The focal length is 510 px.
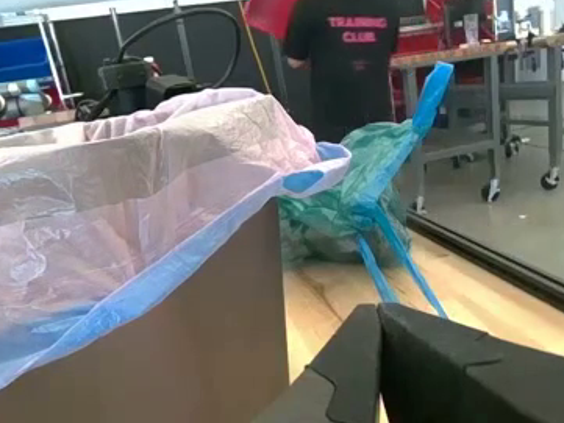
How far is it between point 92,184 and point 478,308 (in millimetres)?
407

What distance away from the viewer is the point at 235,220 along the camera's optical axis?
8.84 inches

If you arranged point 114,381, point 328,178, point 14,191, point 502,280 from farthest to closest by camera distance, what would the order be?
point 502,280 > point 328,178 > point 114,381 > point 14,191

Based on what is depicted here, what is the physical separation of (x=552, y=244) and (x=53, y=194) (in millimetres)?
2737

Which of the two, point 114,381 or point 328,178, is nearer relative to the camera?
point 114,381

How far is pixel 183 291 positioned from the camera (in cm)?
25.6

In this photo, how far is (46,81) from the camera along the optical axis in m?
2.87

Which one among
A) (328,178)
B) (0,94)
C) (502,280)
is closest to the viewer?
(328,178)

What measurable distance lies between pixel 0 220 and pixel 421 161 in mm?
3289

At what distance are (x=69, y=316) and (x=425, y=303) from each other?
40.2cm

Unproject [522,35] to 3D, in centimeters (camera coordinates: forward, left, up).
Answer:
(330.5, -161.9, 118.5)

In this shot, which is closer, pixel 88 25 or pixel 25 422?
pixel 25 422

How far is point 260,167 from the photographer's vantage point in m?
0.24

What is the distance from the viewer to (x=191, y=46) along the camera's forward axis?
441.1 cm

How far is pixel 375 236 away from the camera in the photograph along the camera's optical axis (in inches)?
22.18

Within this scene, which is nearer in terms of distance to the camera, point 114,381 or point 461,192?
point 114,381

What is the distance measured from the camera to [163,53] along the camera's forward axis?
4503 millimetres

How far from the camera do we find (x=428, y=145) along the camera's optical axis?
346.1cm

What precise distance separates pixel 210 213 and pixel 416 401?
0.16 meters

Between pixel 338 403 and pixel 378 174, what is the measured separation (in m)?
0.49

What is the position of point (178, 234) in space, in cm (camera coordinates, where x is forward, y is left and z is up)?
(20.4, 4.0, -1.0)

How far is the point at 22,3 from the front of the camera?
4441 mm

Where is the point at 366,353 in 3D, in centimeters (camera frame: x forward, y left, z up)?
(7.8, -1.3, -2.2)
